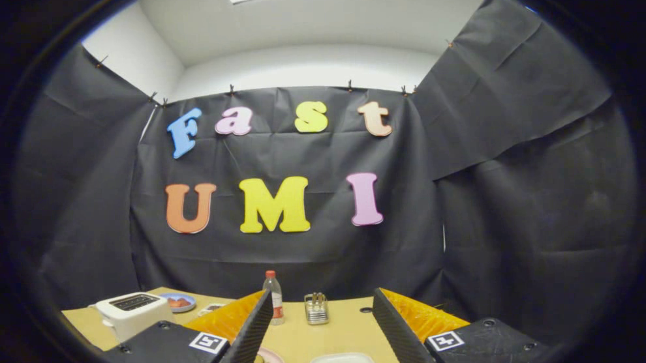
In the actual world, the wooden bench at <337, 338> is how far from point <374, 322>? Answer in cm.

16.2 centimeters

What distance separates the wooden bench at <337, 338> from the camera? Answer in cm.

43.0 centimeters

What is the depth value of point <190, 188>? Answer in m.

1.004 meters

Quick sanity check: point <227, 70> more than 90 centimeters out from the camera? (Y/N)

Y

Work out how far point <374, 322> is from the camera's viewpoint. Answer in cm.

52.3 centimeters

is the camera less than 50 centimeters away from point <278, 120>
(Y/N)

N

